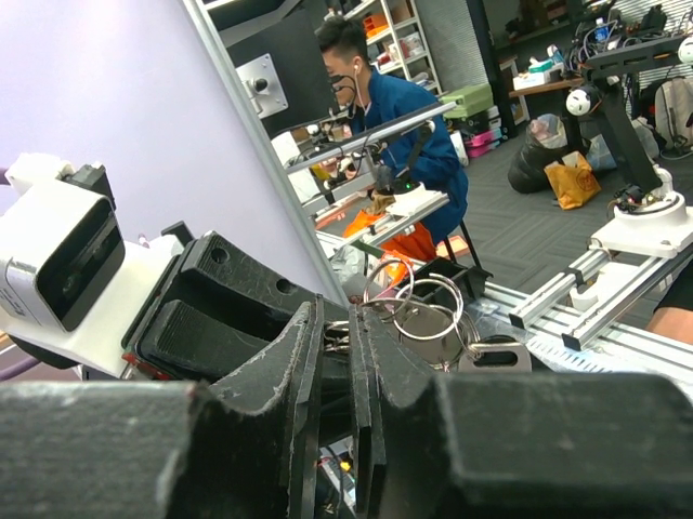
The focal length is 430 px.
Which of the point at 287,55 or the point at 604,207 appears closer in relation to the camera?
the point at 287,55

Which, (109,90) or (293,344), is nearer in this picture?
(293,344)

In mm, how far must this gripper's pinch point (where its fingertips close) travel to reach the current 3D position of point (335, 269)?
798

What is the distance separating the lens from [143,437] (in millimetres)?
32

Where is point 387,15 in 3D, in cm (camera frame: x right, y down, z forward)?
(42.6, -265.0, 453.4)

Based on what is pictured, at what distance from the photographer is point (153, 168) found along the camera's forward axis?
2.342 feet

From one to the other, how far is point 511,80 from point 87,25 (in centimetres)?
475.0

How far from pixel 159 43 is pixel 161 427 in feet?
2.63

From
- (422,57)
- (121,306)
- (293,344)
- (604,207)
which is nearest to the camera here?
(293,344)

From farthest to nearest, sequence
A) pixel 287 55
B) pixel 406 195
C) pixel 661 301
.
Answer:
pixel 406 195, pixel 287 55, pixel 661 301

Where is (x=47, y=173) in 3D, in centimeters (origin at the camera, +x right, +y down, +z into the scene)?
(-10.6, -3.1, 14.9)

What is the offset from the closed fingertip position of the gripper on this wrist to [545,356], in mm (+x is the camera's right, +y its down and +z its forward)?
(328, 137, 544)

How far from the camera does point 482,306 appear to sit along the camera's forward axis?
0.88 meters

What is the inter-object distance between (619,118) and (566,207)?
236.2 cm

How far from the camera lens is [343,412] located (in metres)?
0.19

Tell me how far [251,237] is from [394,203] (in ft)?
2.71

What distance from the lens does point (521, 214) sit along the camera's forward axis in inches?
119.85

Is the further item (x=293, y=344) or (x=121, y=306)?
(x=121, y=306)

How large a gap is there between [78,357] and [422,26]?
535.8 cm

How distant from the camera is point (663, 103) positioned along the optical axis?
3020mm

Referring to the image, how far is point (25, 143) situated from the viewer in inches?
24.59

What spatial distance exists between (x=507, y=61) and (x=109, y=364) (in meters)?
5.23

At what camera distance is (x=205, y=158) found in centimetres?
75.1

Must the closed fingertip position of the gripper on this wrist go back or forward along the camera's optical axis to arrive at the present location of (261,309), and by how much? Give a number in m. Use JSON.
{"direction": "forward", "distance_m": 0.036}

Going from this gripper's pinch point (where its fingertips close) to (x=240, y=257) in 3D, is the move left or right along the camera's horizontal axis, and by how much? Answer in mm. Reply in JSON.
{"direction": "left", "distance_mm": 44}

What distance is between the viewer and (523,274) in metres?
2.38

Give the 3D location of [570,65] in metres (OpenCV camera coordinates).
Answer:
(1.272, -1.124, 2.403)
